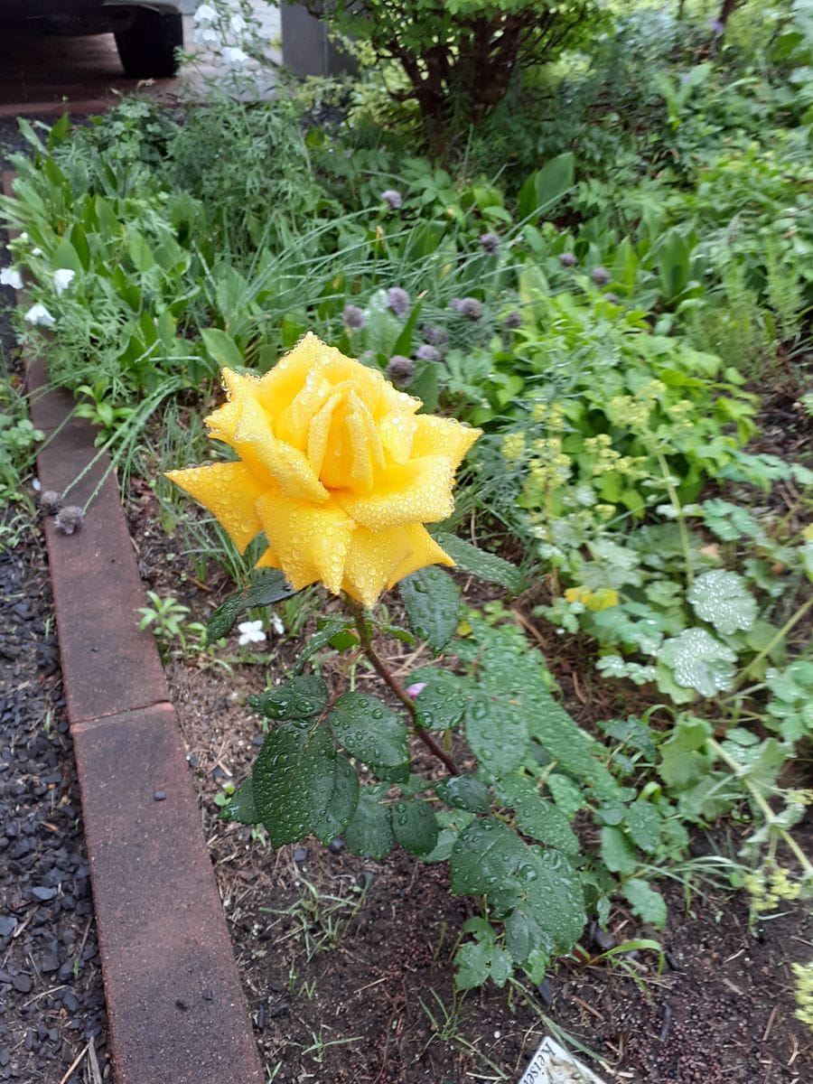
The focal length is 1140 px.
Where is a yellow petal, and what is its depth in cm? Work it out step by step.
Position in the image: (264, 444)
Edges: (227, 370), (318, 500)
Apparent size = √((318 - 227)² + (500 - 370)²) = 159 px
Actual size ≈ 5.6 cm
Distance from the camera = focal length × actual size / apparent size = 1140 × 5.6 / 159 = 40.2 cm
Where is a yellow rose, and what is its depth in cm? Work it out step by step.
Position in the image: (330, 472)
Edges: (212, 414), (453, 562)
Apparent size = √((453 - 212)² + (562 - 414)²) = 283 px
Actual size ≈ 10.4 cm
Distance from the camera = focal length × actual size / apparent size = 1140 × 10.4 / 283 = 41.9 cm
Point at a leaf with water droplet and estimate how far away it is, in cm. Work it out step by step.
Position in the image: (293, 780)
Edges: (280, 845), (303, 726)
Apparent size = √((303 - 280)² + (845 - 726)²) = 121 px
Actual size ≈ 5.1 cm
Distance from the camera = focal length × actual size / apparent size = 1140 × 5.1 / 121 = 48.0 cm
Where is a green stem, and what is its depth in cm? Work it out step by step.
Position in the image: (396, 684)
Edges: (343, 597), (450, 773)
Apparent size = √((450 - 343)² + (773 - 597)²) = 206 px
Actual size ≈ 9.4 cm
Distance from the camera = focal length × actual size / apparent size = 1140 × 9.4 / 206 = 52.0 cm
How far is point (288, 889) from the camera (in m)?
0.68
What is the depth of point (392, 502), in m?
0.41
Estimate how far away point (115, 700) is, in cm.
76.1
